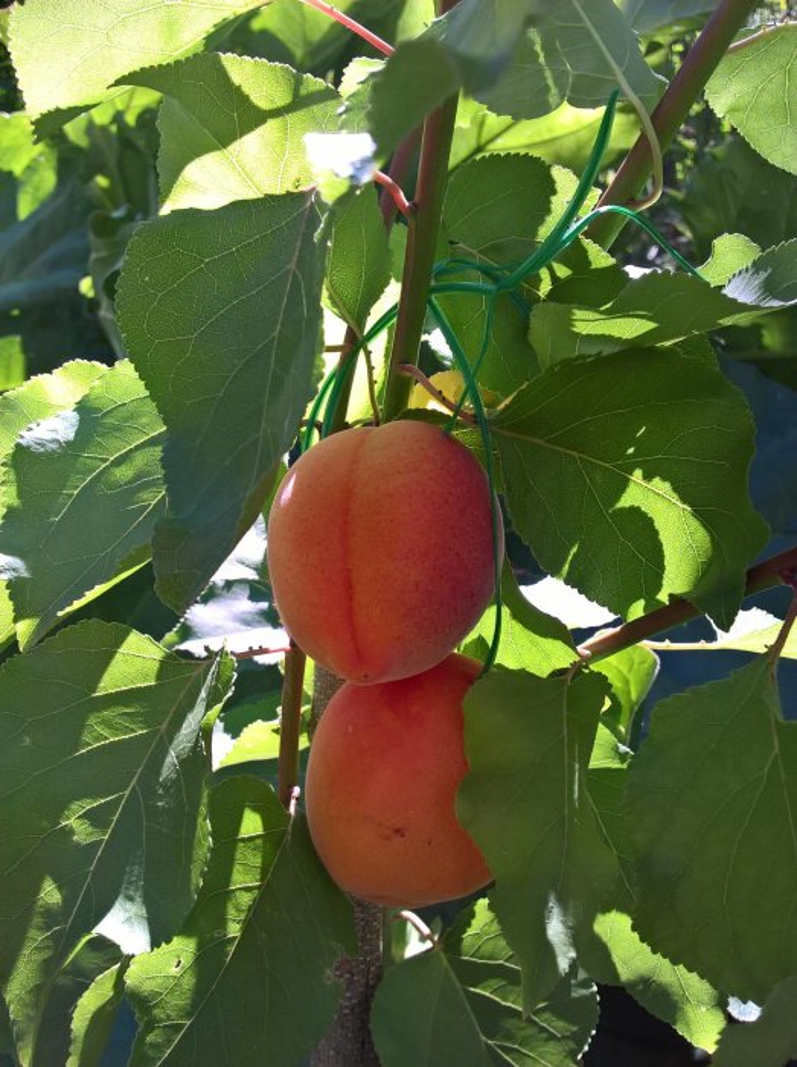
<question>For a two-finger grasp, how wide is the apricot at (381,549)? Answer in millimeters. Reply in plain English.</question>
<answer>Looks like 50 mm.</answer>
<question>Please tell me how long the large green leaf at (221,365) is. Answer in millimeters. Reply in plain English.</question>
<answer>Roughly 81 mm at its longest.</answer>
